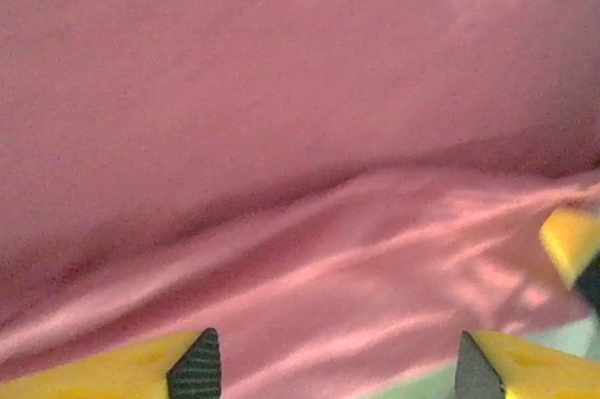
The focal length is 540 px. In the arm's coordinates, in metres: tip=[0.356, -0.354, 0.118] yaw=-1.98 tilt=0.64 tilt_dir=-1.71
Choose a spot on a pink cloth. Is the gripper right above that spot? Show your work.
Pink cloth: pixel (268, 86)
Going straight down, the gripper lands at: (152, 154)
Error right in the picture: about 0.043 m
Error up in the picture: about 0.017 m
Picture right, in the arm's axes = (cos(yaw), sin(yaw)) = (cos(-1.98), sin(-1.98)) = (-0.398, -0.917)
Picture up, in the arm's axes = (-sin(yaw), cos(yaw)) = (0.917, -0.398)
Move = error right * picture right + error up * picture up = 0.043 * (-0.398, -0.917) + 0.017 * (0.917, -0.398) = (-0.002, -0.046) m
Goal = tip + move = (0.356, -0.354) + (-0.002, -0.046) = (0.354, -0.400) m
Length of the move = sqrt((-0.002)^2 + (-0.046)^2) = 0.046 m
Lined up (within 0.02 m)? 0.046 >= 0.02, so no
